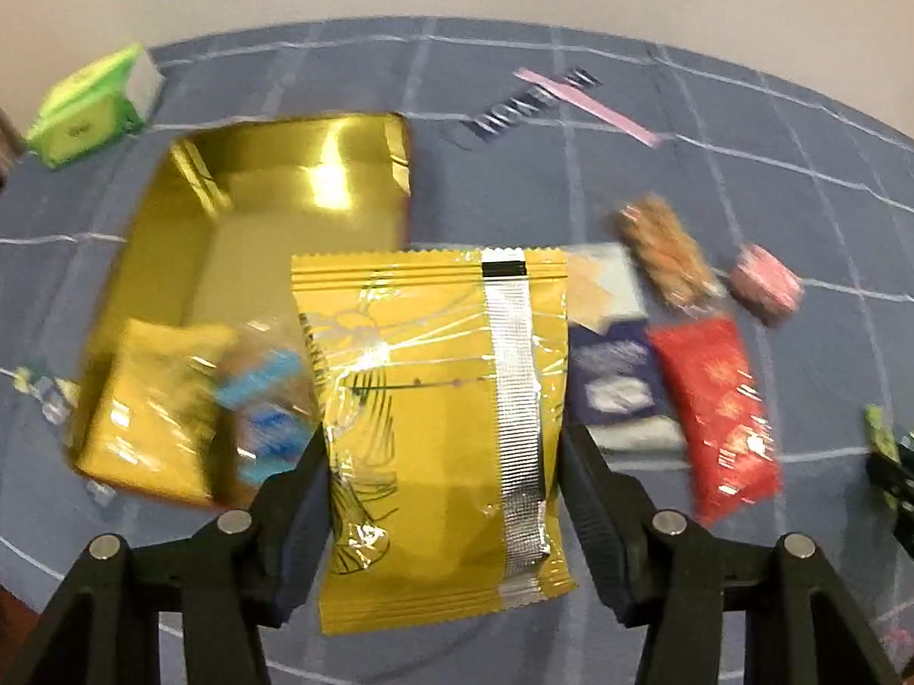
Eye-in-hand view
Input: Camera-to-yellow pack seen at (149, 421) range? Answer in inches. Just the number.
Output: 7.2
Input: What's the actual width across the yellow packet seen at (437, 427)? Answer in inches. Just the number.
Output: 2.1
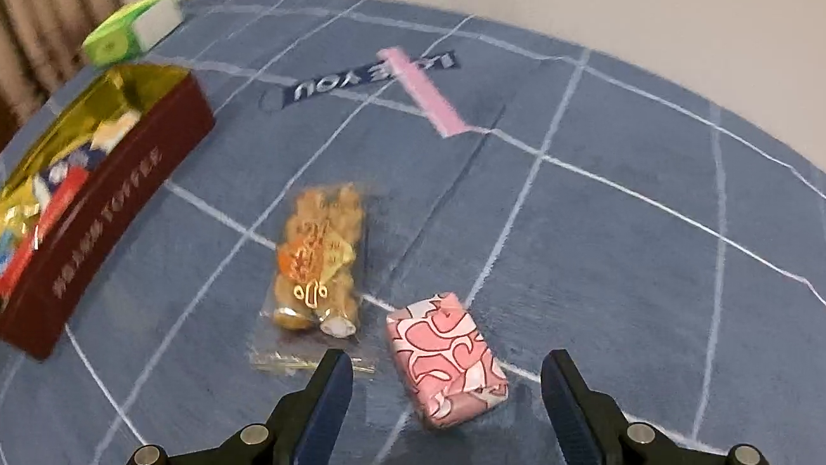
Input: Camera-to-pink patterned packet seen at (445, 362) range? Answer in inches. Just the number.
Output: 5.4
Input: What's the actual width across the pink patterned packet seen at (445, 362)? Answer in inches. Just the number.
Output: 1.3
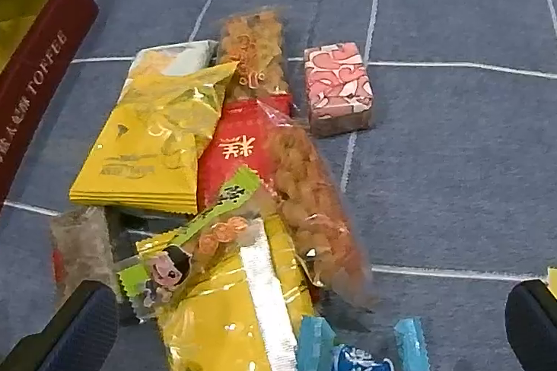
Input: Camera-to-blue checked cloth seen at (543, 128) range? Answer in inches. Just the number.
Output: 9.1
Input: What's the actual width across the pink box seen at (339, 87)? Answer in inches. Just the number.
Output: 1.3
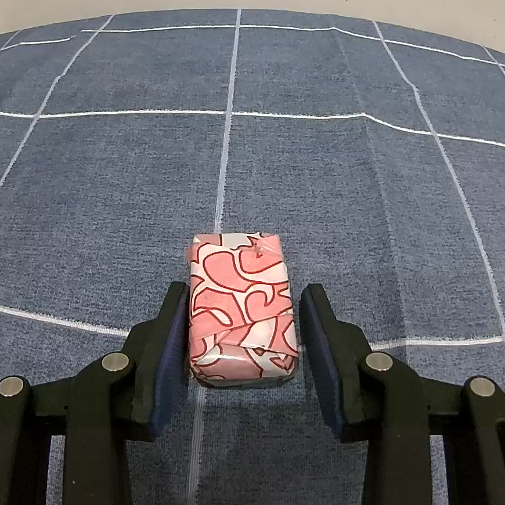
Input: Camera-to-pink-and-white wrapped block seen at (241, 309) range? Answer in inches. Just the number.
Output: 4.0
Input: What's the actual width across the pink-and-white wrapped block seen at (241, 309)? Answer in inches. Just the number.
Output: 1.2
